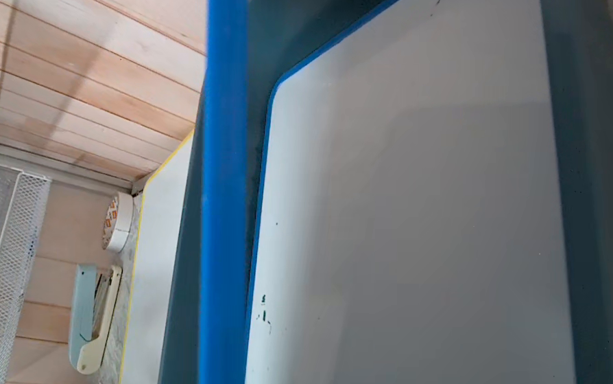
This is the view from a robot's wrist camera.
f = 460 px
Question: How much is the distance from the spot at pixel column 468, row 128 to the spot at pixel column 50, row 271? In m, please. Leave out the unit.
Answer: 0.713

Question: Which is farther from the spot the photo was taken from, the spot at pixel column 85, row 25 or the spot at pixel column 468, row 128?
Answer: spot at pixel column 85, row 25

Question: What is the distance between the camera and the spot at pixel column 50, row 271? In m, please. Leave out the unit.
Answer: 0.708

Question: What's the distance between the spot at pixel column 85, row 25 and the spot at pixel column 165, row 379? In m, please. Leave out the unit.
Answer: 0.277

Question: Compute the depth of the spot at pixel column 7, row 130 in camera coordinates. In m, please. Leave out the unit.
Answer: 0.579

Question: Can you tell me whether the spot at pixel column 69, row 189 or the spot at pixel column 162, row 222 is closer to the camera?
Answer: spot at pixel column 162, row 222

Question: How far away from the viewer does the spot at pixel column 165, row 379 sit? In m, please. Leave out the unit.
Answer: 0.290

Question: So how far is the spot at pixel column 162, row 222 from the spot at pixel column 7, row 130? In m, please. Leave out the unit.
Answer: 0.257

